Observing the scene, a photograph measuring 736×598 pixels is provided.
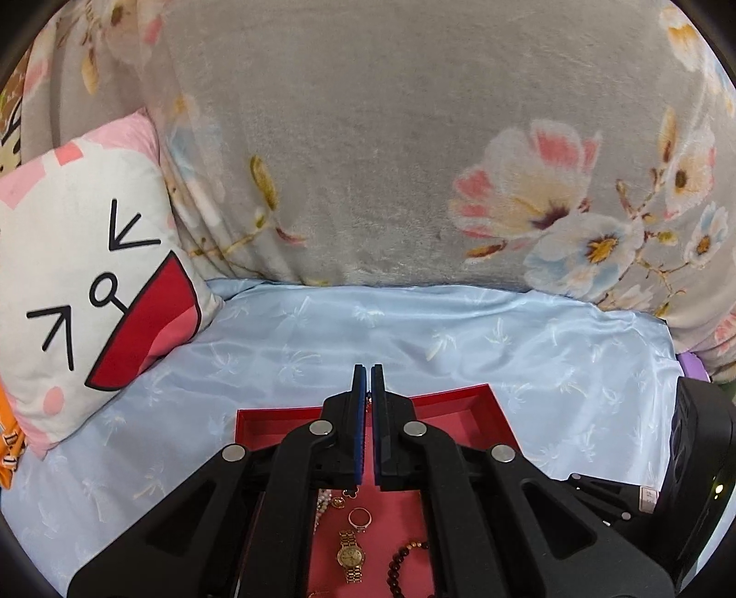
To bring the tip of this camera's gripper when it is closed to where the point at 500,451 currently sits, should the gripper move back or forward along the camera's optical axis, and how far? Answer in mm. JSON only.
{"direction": "back", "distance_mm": 66}

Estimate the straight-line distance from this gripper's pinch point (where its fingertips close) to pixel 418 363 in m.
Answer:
0.201

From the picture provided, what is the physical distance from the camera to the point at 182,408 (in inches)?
9.45

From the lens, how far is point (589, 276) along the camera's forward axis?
36.5 cm

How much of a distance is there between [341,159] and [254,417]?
0.268 metres

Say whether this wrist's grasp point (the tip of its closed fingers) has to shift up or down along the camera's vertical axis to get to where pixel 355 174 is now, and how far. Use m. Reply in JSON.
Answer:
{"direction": "up", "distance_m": 0.169}

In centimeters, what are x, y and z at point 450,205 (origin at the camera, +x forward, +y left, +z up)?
(30.8, -9.6, 10.8)

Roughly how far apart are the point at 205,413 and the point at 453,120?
0.389 meters

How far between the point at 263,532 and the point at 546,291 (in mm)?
484

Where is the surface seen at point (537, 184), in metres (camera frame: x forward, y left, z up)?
(0.268, -0.197, 0.132)

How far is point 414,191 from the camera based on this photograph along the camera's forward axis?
299mm

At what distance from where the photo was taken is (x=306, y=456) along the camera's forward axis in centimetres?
6.5

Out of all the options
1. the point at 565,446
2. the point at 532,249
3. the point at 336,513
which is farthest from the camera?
the point at 532,249

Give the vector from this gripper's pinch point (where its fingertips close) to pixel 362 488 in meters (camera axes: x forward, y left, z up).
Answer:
(0.082, 0.005, -0.135)

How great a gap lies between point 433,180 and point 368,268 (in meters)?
0.153

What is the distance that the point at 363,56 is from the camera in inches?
7.43

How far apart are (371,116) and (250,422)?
309 mm

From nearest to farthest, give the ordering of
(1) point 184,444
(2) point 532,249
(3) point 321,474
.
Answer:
(3) point 321,474 → (1) point 184,444 → (2) point 532,249

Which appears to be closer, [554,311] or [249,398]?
[249,398]

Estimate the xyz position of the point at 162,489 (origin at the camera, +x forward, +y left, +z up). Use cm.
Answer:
(16.7, 19.5, -18.1)

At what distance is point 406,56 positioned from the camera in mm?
185

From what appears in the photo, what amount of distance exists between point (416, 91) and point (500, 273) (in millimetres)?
275

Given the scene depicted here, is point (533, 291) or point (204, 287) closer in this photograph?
point (204, 287)

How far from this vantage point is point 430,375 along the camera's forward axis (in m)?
0.313

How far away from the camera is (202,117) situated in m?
0.234

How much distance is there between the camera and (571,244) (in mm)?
323
